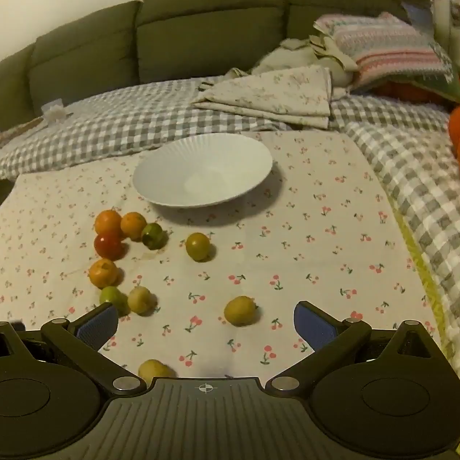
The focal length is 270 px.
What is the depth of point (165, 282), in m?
0.295
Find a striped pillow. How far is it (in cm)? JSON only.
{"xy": [387, 49], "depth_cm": 42.8}
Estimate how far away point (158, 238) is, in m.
0.336
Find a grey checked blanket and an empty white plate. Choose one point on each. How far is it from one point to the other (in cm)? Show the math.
Grey checked blanket: at (119, 129), depth ≈ 55.8 cm
Empty white plate: at (202, 174), depth ≈ 44.3 cm
Offset across the image ≈ 23.9 cm
Depth offset = 55.8 - 44.3 = 11.5 cm
Straight-line distance = sqrt(offset across the image^2 + depth offset^2) = sqrt(23.9^2 + 11.5^2) = 26.5 cm
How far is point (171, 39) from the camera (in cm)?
82.5
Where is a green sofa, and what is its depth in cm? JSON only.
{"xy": [170, 42], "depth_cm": 83.0}
